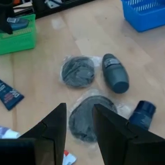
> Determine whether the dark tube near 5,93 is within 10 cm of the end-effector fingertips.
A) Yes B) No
B
